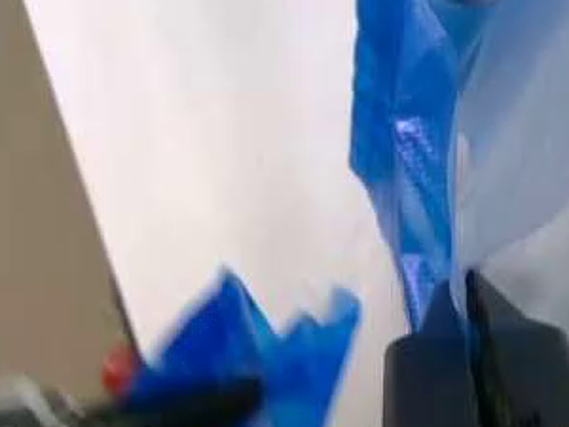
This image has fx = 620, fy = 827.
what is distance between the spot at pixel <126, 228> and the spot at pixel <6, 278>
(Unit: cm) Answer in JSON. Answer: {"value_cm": 143.9}
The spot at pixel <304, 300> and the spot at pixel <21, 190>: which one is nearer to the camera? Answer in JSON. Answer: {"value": "spot at pixel <304, 300>"}
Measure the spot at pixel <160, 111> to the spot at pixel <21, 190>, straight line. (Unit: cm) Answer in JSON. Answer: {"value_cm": 163.0}
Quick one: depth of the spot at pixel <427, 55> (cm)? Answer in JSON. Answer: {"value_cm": 14.3}
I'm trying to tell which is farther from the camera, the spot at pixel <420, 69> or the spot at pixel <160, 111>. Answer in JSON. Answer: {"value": "spot at pixel <160, 111>"}
